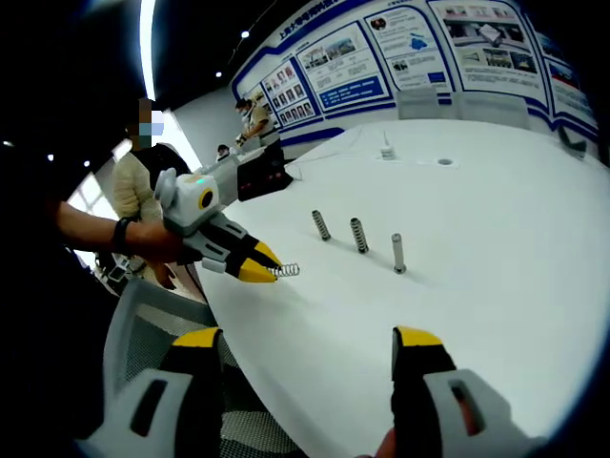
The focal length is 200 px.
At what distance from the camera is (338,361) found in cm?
18.2

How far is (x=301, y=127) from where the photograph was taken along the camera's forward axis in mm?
3099

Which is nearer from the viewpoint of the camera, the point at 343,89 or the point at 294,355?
the point at 294,355

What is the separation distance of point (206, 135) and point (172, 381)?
16.160 feet

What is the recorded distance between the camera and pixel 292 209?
0.502 m

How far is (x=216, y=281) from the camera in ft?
1.265

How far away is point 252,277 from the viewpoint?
23.7 cm

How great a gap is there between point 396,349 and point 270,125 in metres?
2.804

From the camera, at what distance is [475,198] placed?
0.871 ft

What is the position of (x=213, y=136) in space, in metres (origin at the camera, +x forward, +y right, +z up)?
(3.847, -2.165, 2.298)

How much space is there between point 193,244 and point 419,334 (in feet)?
0.799

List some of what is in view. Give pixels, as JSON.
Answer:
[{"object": "ceiling light strip", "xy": [148, 39]}]

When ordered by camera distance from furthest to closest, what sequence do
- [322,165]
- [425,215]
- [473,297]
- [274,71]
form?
[274,71]
[322,165]
[425,215]
[473,297]

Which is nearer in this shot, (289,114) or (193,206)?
(193,206)

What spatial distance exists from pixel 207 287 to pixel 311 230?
0.253 m

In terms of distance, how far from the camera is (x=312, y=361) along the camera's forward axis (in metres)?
0.192

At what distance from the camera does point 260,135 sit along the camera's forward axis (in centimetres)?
232.2

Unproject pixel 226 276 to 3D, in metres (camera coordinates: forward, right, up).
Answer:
(0.387, -0.169, -0.081)
